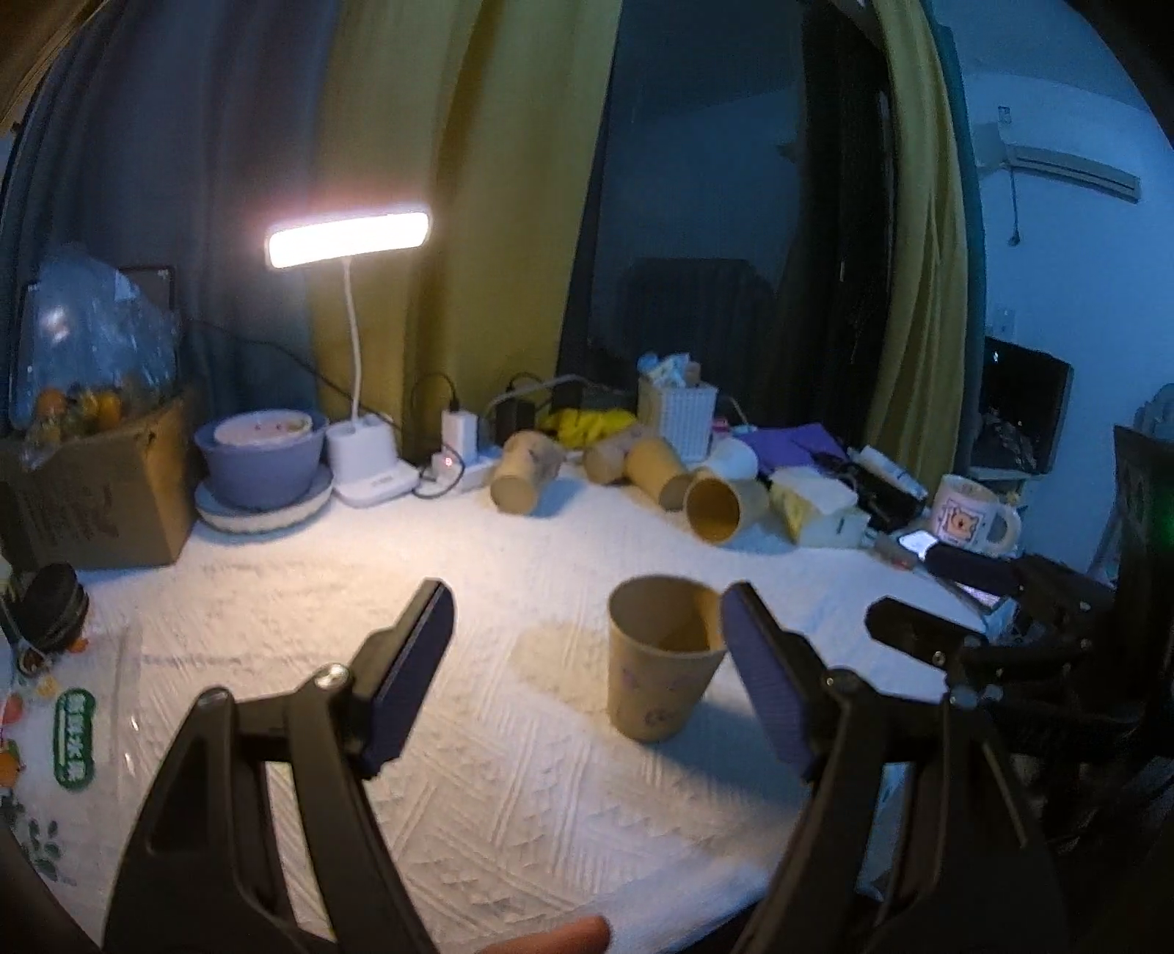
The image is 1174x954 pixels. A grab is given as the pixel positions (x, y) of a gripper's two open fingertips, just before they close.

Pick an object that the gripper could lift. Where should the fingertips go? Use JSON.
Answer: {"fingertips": [[579, 679], [734, 691]]}

